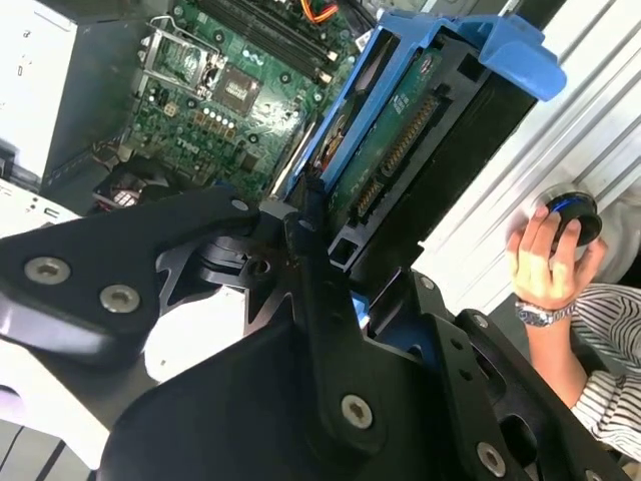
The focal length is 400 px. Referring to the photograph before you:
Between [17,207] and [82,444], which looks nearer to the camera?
[82,444]

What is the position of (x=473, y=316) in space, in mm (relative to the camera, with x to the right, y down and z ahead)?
(47, 24, 120)

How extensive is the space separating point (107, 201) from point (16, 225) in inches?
3.14

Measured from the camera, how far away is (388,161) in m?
0.120

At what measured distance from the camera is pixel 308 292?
0.086m

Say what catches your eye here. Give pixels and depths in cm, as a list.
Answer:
- disk (401, 121): 11.9 cm

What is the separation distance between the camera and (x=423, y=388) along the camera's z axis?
0.275 ft

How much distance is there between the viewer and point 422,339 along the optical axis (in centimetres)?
9.9

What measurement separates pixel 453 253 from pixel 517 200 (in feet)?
0.337

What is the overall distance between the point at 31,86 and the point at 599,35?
0.509 metres

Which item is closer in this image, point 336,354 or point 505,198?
point 336,354

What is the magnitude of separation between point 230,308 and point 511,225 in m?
0.407

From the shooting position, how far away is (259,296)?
10.7cm

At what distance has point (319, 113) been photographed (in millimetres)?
384

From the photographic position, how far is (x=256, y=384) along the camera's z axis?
68mm

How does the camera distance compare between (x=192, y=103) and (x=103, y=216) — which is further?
(x=192, y=103)

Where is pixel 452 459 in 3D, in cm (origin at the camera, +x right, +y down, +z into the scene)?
(2.2, 3.7, 6.6)

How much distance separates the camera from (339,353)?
7.3 cm
